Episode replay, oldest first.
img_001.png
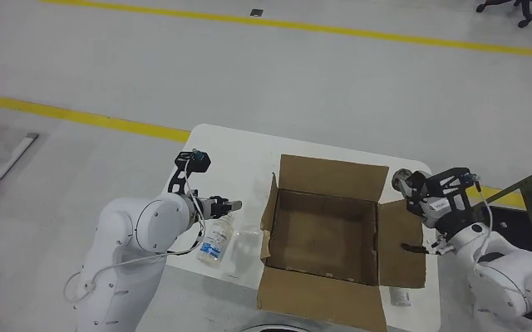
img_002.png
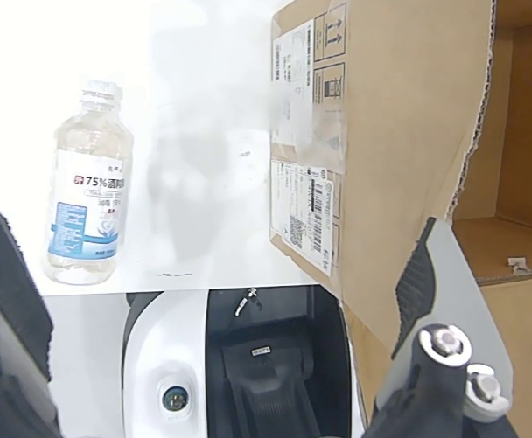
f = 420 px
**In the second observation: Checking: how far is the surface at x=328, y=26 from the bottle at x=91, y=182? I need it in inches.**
Around 8.7 inches, point to point.

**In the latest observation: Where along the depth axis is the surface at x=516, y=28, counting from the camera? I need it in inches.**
Looks like 19.5 inches.

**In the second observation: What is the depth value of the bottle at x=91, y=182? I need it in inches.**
That's 13.2 inches.

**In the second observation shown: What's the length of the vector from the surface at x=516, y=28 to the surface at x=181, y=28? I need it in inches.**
That's roughly 15.2 inches.

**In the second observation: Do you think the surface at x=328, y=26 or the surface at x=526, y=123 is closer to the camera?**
That's the surface at x=328, y=26.

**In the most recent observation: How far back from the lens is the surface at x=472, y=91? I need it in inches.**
Close to 6.8 inches.

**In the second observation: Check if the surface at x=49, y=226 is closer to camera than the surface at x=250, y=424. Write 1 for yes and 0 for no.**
1

